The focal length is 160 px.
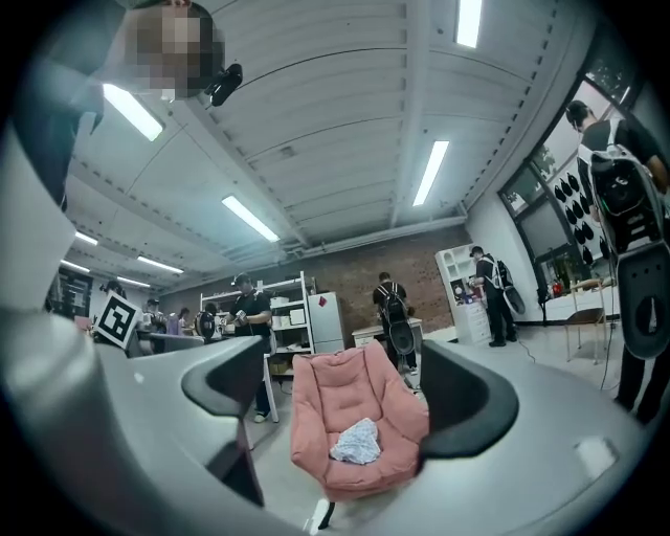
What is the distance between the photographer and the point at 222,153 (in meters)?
1.202

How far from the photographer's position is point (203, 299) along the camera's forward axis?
3173mm

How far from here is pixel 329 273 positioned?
3526mm

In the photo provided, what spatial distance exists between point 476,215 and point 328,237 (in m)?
3.479

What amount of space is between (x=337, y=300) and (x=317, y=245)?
53.61 inches

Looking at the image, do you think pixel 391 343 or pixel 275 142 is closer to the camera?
pixel 275 142

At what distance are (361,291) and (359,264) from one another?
0.605 meters

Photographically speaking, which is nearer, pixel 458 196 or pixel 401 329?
pixel 401 329

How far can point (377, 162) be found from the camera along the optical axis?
1923 millimetres

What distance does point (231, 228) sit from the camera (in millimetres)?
2652

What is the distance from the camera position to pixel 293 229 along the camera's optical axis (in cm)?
281.7

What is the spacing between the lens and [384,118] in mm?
1331

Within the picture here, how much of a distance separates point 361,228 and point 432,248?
170.2 centimetres

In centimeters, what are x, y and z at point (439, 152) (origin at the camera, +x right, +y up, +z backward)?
(112.5, 124.1, -138.8)

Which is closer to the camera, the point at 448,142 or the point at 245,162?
the point at 448,142

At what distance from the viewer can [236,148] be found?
1.327m

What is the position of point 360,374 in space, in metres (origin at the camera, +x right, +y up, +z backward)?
(0.142, -0.758, -0.924)
